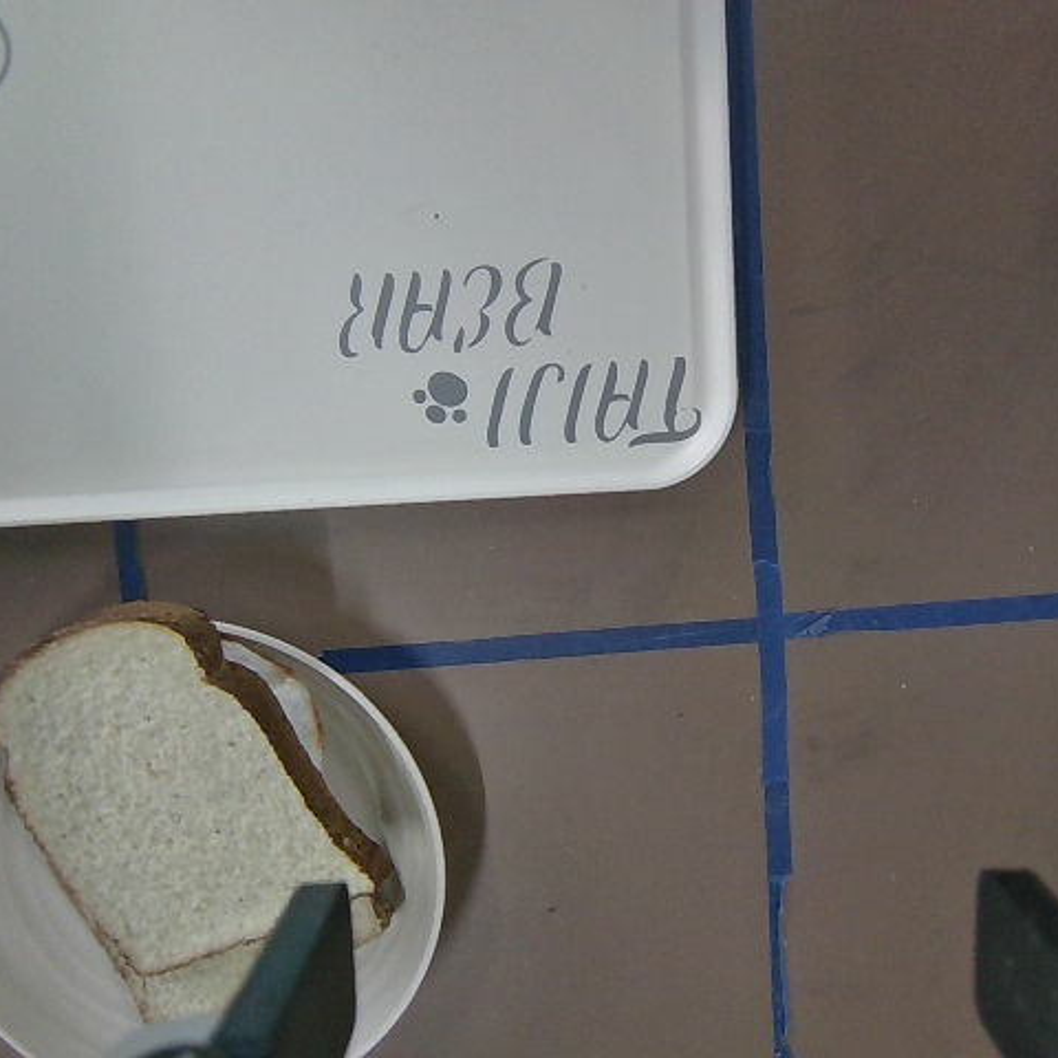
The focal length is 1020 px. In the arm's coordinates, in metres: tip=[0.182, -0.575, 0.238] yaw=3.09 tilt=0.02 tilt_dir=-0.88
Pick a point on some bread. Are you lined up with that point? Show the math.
Bread: pixel (168, 792)
Spot straight below the gripper: (625, 633)
Offset right in the picture ≈ -0.168 m
Offset up in the picture ≈ -0.049 m
Picture right, in the arm's axes = (cos(yaw), sin(yaw)) = (cos(3.09), sin(3.09)) = (-0.999, 0.052)
Picture up, in the arm's axes = (-sin(yaw), cos(yaw)) = (-0.052, -0.999)
Move = offset right * picture right + offset up * picture up = -0.168 * (-0.999, 0.052) + (-0.049) * (-0.052, -0.999) = (0.170, 0.040) m
Goal = tip + move = (0.182, -0.575) + (0.170, 0.040) = (0.352, -0.535) m
Length of the move = sqrt(0.170^2 + 0.040^2) = 0.175 m
Lined up (within 0.02 m)? 0.175 >= 0.02, so no
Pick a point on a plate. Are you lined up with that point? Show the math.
Plate: pixel (20, 953)
Spot straight below the gripper: (625, 633)
Offset right in the picture ≈ -0.244 m
Offset up in the picture ≈ -0.124 m
Picture right, in the arm's axes = (cos(yaw), sin(yaw)) = (cos(3.09), sin(3.09)) = (-0.999, 0.052)
Picture up, in the arm's axes = (-sin(yaw), cos(yaw)) = (-0.052, -0.999)
Move = offset right * picture right + offset up * picture up = -0.244 * (-0.999, 0.052) + (-0.124) * (-0.052, -0.999) = (0.250, 0.111) m
Goal = tip + move = (0.182, -0.575) + (0.250, 0.111) = (0.432, -0.464) m
Length of the move = sqrt(0.250^2 + 0.111^2) = 0.274 m
Lined up (within 0.02 m)? 0.274 >= 0.02, so no
